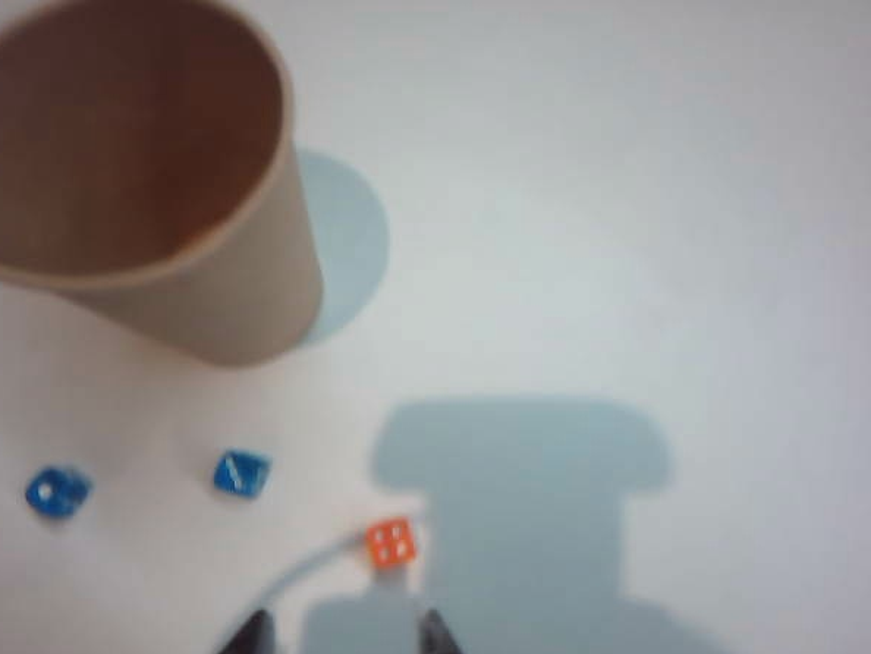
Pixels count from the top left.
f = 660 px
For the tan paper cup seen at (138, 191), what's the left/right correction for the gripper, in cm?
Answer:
left: 7.3cm
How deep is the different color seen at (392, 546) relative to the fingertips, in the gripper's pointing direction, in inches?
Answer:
~2.7in
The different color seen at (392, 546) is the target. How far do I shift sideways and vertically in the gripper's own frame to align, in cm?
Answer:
right: 0.2cm, then down: 6.3cm
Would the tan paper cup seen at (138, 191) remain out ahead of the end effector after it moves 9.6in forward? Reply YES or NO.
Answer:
NO
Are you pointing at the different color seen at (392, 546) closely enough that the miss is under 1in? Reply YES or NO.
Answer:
NO
